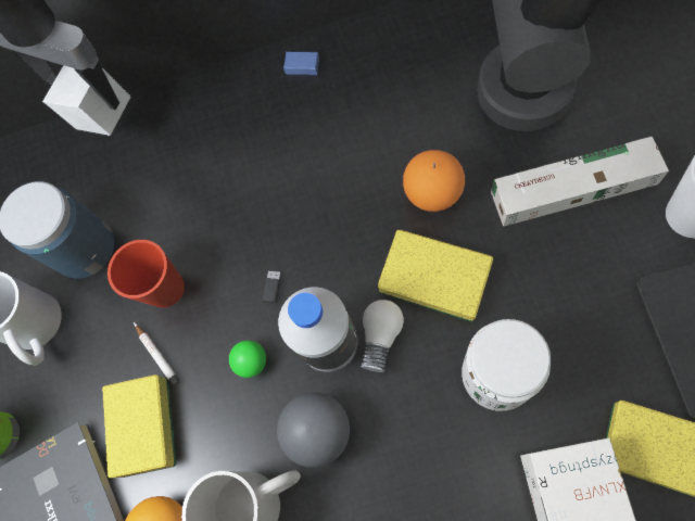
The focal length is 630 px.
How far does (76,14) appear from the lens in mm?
702

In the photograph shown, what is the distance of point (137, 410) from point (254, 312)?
0.534 feet

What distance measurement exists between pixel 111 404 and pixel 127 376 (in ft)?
0.154

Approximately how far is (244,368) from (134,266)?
6.91 inches

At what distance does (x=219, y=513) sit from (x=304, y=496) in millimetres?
89

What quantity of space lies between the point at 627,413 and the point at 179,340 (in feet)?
1.578

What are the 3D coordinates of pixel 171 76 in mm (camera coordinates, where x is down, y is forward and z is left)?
(-244, 838, 234)

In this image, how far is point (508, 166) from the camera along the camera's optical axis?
744 mm

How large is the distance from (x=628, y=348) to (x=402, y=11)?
0.506 m

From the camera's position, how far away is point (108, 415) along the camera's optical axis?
0.671m

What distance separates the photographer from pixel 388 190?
2.468 ft

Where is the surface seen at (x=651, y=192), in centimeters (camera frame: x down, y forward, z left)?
(-7.7, 71.3, -34.3)

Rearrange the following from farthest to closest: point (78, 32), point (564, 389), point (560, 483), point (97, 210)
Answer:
point (97, 210) → point (564, 389) → point (78, 32) → point (560, 483)

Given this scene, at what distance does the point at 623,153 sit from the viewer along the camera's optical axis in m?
0.695

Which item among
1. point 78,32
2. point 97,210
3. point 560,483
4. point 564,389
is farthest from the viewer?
point 97,210

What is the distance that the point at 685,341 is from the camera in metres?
0.650

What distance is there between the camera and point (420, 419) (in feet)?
2.176

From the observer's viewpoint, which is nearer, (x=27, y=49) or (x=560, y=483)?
(x=560, y=483)

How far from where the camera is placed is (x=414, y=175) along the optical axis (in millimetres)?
691

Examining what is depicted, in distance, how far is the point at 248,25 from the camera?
0.798 m

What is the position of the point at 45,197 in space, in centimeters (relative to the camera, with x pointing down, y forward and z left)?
(-6.7, 67.1, 32.1)

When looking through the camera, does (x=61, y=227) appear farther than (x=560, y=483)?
Yes
